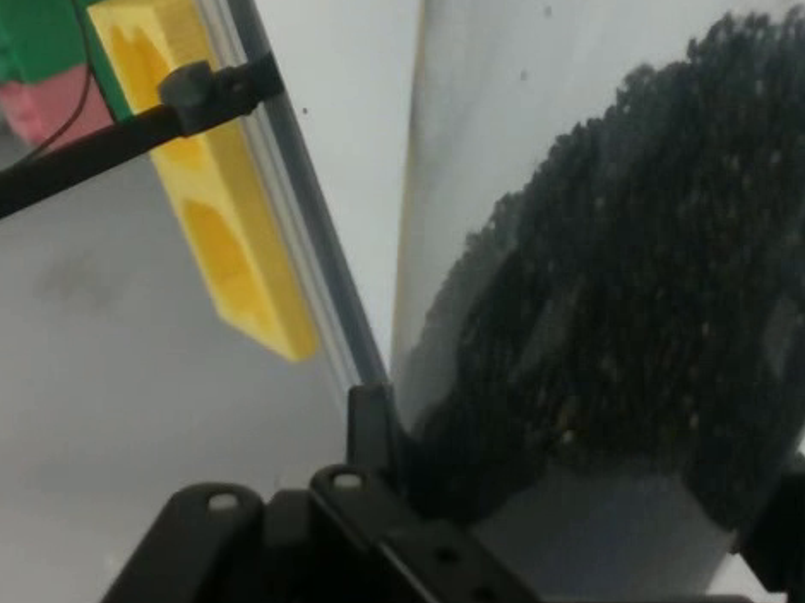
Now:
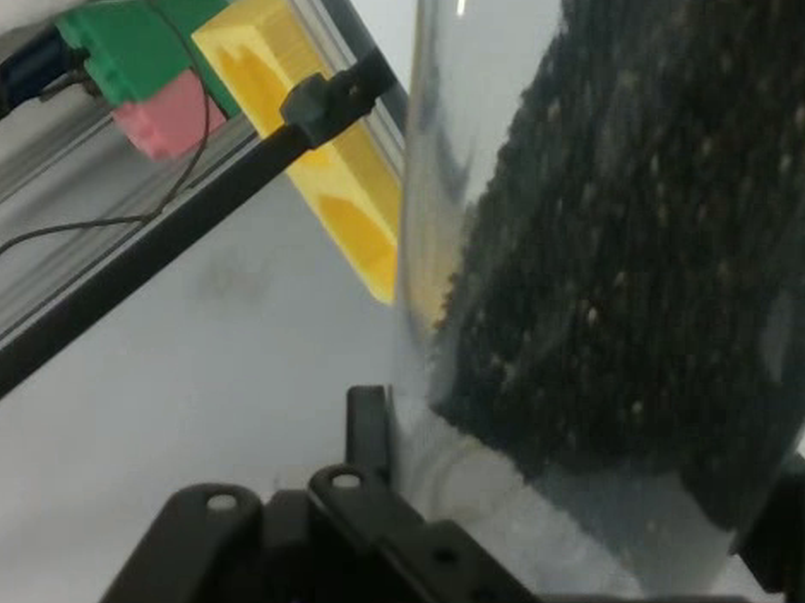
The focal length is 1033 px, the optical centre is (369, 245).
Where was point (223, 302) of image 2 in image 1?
[66, 301]
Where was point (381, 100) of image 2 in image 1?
[264, 104]
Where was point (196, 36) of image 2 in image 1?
[93, 12]
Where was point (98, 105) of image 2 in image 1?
out of view
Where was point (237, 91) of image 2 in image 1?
[123, 75]
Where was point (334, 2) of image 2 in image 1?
[239, 3]
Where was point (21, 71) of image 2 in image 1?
out of view
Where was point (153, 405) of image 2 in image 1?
out of view
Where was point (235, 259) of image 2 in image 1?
[89, 261]
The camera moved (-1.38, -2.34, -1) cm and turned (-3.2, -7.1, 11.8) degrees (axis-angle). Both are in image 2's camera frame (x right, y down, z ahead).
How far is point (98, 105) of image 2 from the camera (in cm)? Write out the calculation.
In image 1: out of view, so can't triangulate
Depth ≈ 376.7 cm
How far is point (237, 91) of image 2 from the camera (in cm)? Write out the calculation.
In image 1: (123, 75)
Lens distortion: small
Without the rotation = (123, 75) rotated by (3.2, 7.1, -11.8) degrees = (218, 61)
Disparity in y = 61 − 91 = -30 px
Pixels from centre = 61 − 245 = -184 px
Depth = (focal length × move down − pixels from centre × move ahead) ÷ disparity = (1033 × (-2.34) − (-184) × (-1)) ÷ (-30) = (-2417.22 − 184) ÷ (-30) = -2601.22 ÷ (-30) = 86.7 cm
